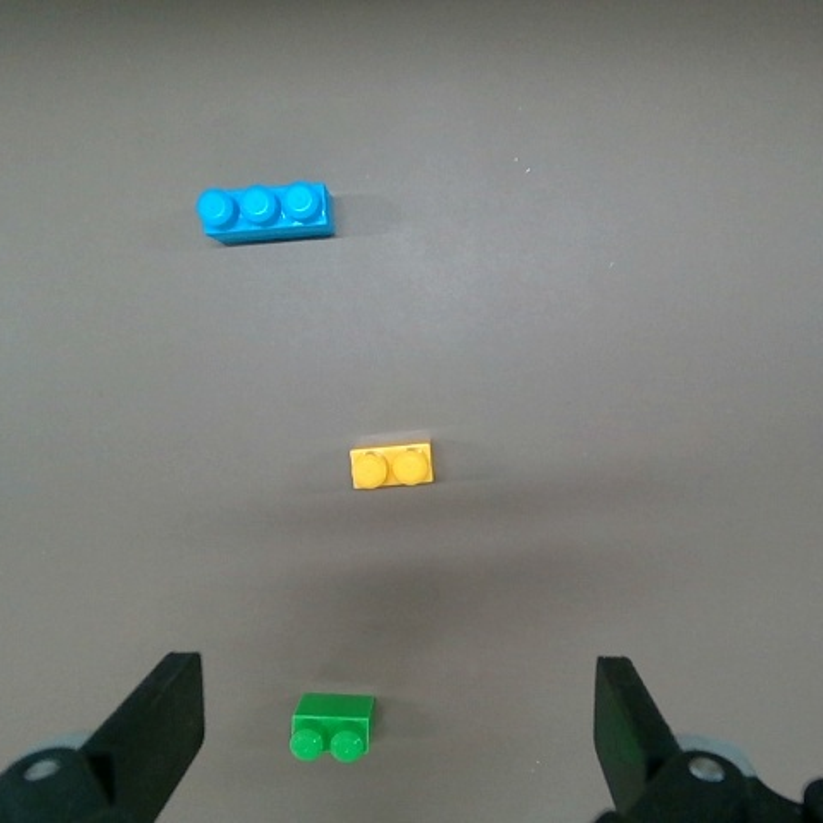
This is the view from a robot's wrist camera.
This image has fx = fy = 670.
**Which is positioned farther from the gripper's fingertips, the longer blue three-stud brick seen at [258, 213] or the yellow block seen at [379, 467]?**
The longer blue three-stud brick.

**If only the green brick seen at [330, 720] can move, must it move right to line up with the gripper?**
Yes.

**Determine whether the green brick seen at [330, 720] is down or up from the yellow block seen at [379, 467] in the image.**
Down.

